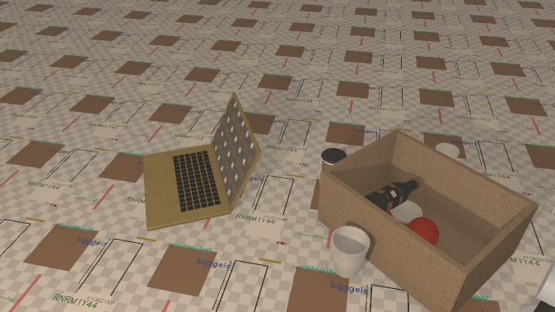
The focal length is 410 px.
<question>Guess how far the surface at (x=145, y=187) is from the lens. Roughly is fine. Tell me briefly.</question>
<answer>Approximately 122 cm.</answer>
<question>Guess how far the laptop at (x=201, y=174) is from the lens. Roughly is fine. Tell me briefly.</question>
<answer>Approximately 127 cm.</answer>
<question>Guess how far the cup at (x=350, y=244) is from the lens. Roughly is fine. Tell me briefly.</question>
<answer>Approximately 100 cm.</answer>
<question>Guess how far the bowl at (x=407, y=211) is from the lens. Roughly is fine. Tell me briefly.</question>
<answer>Approximately 114 cm.</answer>
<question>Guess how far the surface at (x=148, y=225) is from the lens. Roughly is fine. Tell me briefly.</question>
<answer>Approximately 110 cm.</answer>
